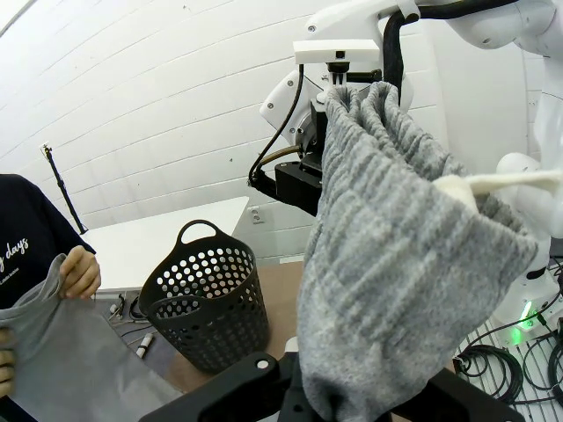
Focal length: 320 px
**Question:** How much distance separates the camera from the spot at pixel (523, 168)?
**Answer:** ~0.50 metres

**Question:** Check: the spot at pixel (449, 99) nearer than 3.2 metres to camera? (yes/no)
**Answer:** yes

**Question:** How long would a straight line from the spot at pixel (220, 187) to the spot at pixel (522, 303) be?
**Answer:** ~1.65 metres

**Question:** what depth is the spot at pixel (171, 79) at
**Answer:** ~1.67 metres

